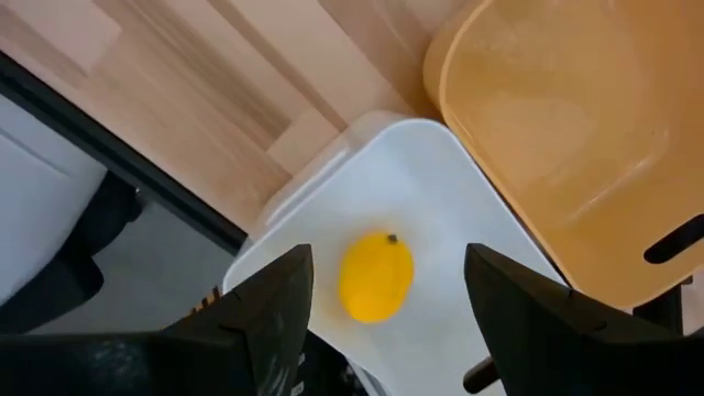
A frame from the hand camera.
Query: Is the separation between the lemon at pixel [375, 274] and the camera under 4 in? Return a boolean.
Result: false
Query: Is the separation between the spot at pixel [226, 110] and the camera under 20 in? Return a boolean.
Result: true
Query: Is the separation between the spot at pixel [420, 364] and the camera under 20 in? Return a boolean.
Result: true
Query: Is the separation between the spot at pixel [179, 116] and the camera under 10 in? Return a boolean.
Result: true
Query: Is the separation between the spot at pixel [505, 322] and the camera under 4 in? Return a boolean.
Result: true
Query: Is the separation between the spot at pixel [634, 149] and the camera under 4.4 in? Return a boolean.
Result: false
